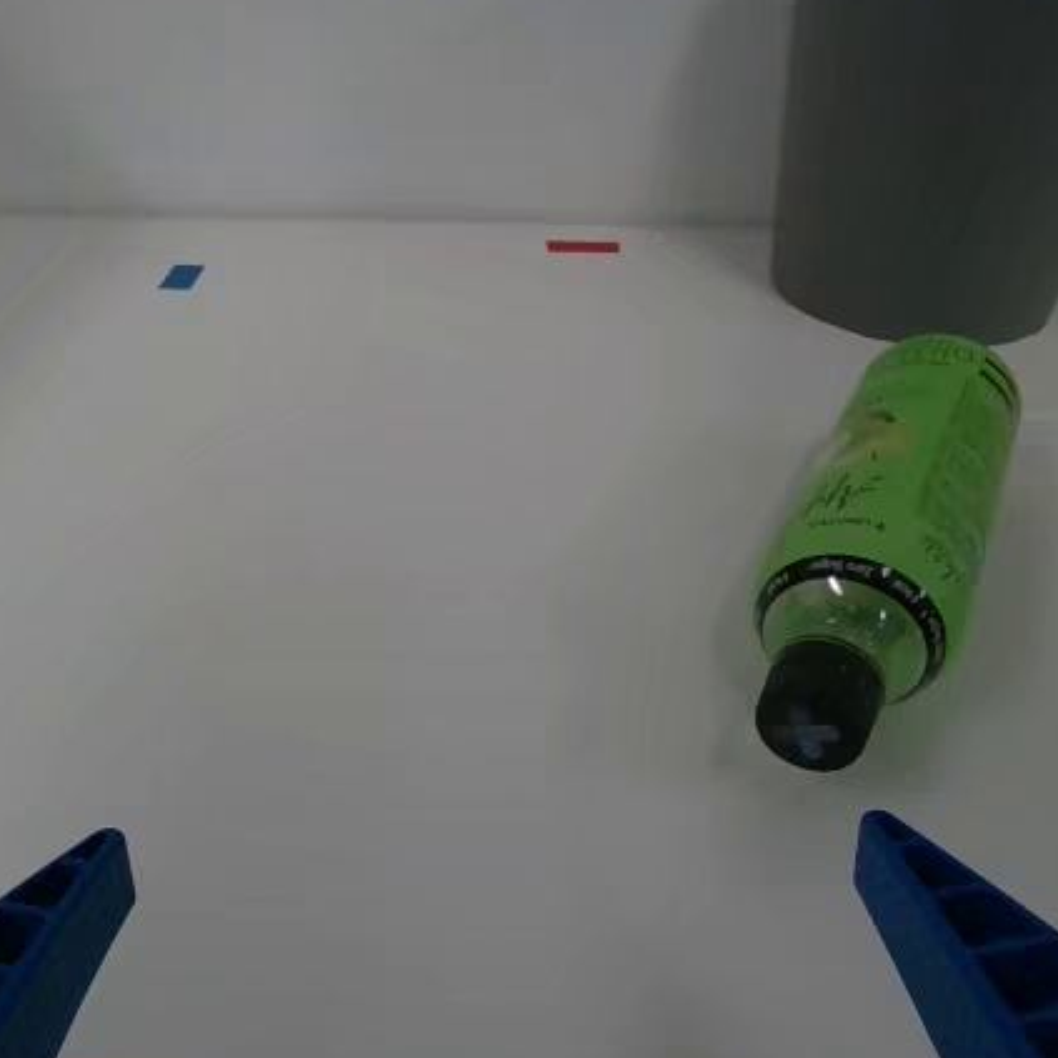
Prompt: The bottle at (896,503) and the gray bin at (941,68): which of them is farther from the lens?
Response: gray bin

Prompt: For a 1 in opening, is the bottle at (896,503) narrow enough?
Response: No

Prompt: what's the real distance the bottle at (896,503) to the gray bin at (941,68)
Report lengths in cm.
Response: 26.1

